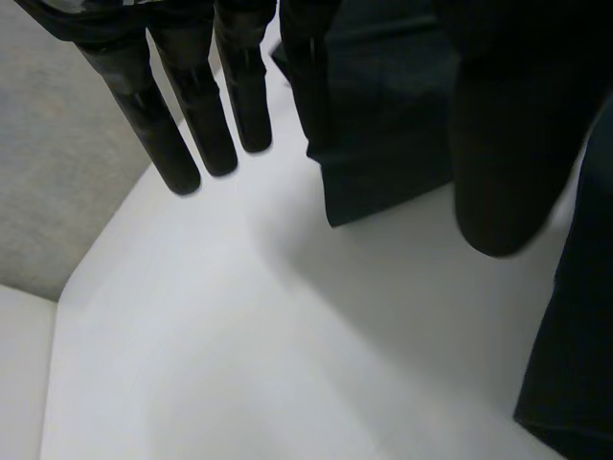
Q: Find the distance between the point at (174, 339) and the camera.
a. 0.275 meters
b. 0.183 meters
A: a.
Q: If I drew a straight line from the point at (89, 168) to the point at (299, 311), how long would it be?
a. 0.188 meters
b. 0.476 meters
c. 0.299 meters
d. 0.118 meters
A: b.
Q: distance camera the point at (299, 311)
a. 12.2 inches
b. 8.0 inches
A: b.
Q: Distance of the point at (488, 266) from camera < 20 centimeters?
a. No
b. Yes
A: b.
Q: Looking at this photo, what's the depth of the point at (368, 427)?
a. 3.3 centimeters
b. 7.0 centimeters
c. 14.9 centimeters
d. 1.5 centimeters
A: c.
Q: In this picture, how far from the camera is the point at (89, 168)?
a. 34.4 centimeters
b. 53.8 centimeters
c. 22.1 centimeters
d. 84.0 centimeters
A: b.
